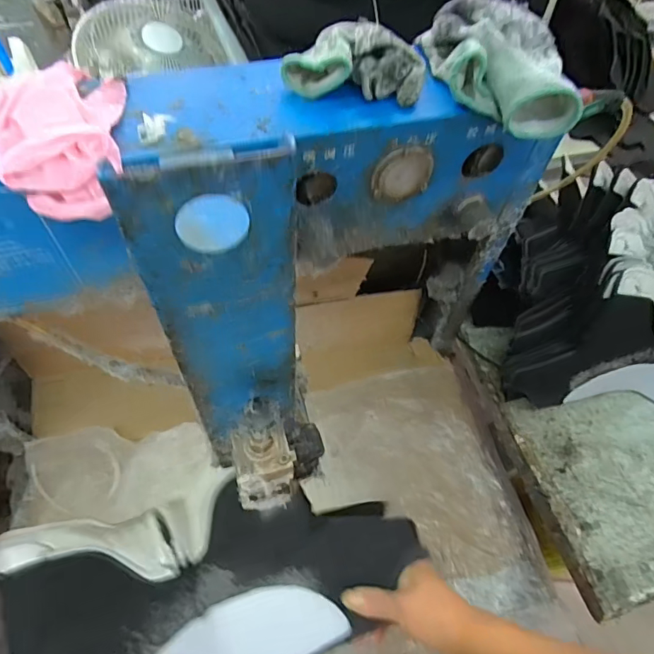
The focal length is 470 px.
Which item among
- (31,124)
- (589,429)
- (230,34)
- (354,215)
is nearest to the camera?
(31,124)

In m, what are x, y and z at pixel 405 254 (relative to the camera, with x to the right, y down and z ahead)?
(0.116, -0.107, 0.701)

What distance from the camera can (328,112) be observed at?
390mm

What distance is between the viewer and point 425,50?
1.423 ft

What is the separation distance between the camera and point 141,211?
14.8 centimetres

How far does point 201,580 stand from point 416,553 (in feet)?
0.614

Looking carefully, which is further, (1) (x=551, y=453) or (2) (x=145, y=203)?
(1) (x=551, y=453)

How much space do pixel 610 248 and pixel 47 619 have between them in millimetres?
668

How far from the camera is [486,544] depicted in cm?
63.2

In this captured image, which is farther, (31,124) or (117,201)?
(31,124)

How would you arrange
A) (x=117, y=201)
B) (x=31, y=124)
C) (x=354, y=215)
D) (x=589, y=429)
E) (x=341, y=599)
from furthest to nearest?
(x=589, y=429)
(x=354, y=215)
(x=341, y=599)
(x=31, y=124)
(x=117, y=201)

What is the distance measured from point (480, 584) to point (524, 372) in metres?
0.280

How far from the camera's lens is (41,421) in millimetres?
666

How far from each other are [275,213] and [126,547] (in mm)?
361

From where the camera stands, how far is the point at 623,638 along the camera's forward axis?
0.994 m

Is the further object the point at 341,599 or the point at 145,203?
the point at 341,599

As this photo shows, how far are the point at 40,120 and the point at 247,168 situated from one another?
0.270 meters

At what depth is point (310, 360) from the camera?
84.6 centimetres

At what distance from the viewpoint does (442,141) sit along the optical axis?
0.413 metres

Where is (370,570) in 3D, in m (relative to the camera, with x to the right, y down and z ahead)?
(0.038, 0.210, 0.405)

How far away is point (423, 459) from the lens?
66.9 cm

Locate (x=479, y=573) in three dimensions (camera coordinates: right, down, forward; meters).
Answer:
(0.198, 0.321, 0.615)

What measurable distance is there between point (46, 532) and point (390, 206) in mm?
410
